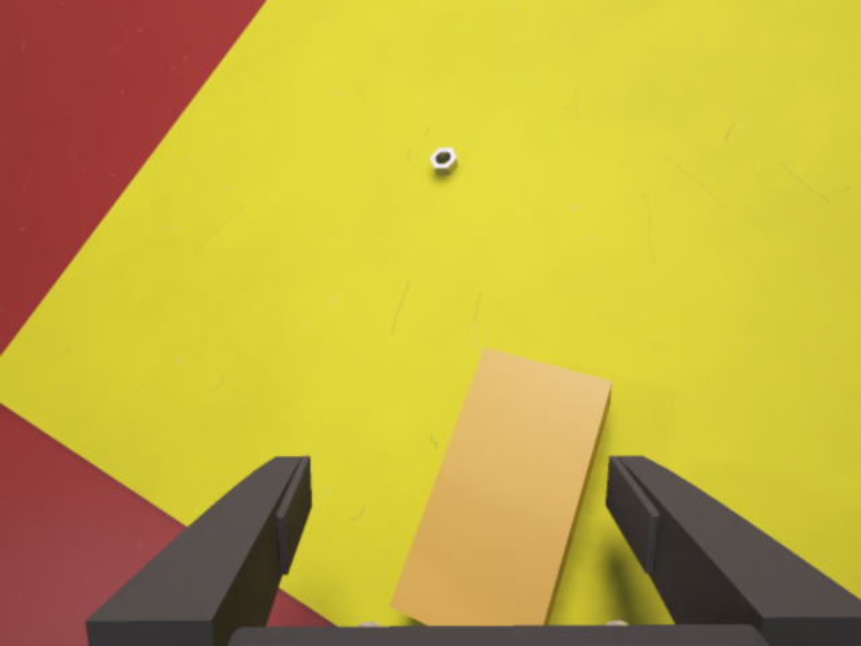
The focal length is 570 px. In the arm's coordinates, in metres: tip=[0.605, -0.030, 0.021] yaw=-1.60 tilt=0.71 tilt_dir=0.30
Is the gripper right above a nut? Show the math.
Nut: at (441, 156)
Going straight down, the gripper lands at: (467, 486)
Offset right in the picture ~ -0.009 m
Offset up in the picture ~ 0.136 m
Picture right, in the arm's axes = (cos(yaw), sin(yaw)) = (cos(-1.60), sin(-1.60)) = (-0.029, -1.000)
Picture up, in the arm's axes = (-sin(yaw), cos(yaw)) = (1.000, -0.029)
Move = offset right * picture right + offset up * picture up = -0.009 * (-0.029, -1.000) + 0.136 * (1.000, -0.029) = (0.136, 0.005) m
Goal = tip + move = (0.605, -0.030) + (0.136, 0.005) = (0.741, -0.025) m
Length of the move = sqrt(0.136**2 + 0.005**2) = 0.136 m
Lined up (within 0.02 m)? 0.136 >= 0.02, so no
